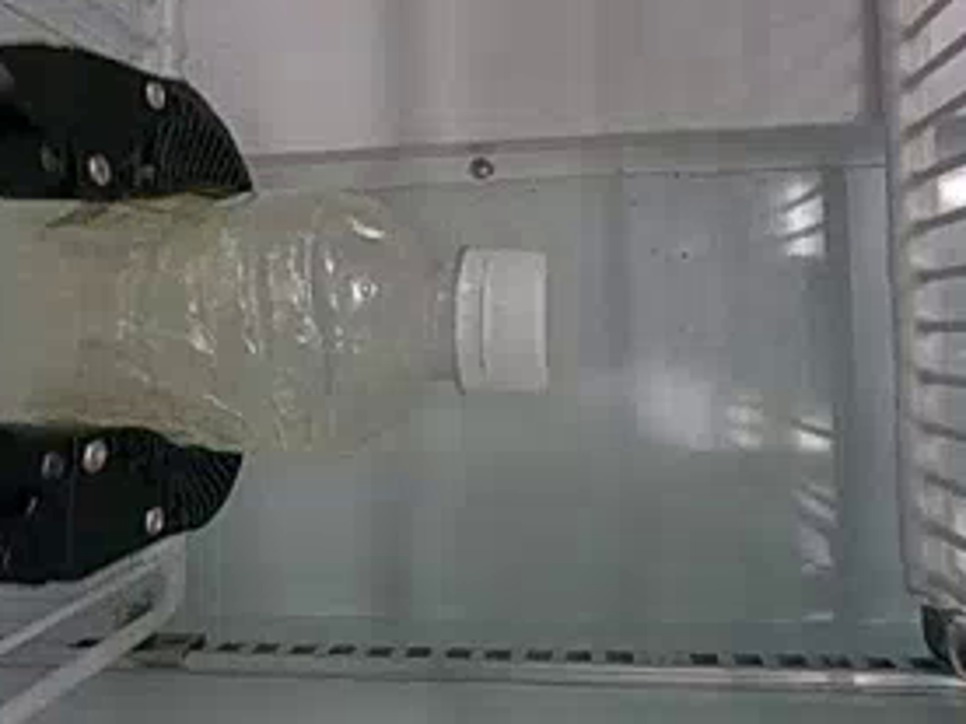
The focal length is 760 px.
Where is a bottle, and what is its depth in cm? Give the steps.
Location: (246, 323)
Edges: (203, 201), (203, 442)
Size in the image = 442 - 201 = 241 px
Actual size ≈ 4.9 cm
Depth = focal length × actual size / size in the image = 760 × 4.9 / 241 = 15.5 cm
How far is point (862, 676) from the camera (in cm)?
24.1
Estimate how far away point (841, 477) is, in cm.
28.3
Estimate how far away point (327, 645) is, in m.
0.273
